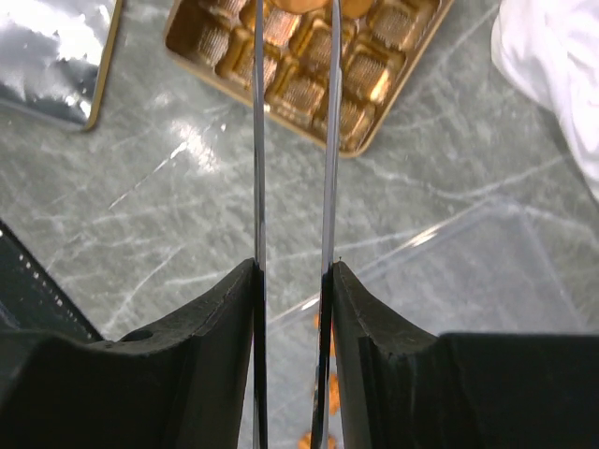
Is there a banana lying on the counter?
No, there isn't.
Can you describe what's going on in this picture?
Two long metal gripper fingers reach over a grey, scratched-looking surface toward a golden divided tray, with a white cloth, a silvery panel with a gold edge and a clear container with orange pieces around it.
Of point (342,124) and point (212,386), which sits deeper in the scene?
point (342,124)
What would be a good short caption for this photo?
A gripper reaches toward a golden compartment tray on a grey surface.
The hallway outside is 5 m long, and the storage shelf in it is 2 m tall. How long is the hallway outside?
5 m
